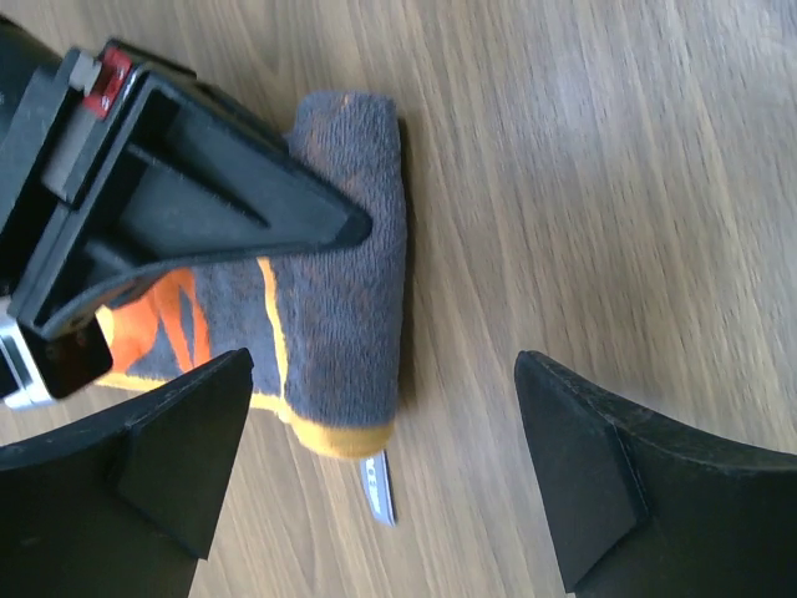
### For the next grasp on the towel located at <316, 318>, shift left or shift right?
left

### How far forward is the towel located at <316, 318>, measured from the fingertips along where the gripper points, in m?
Looks like 0.026 metres.

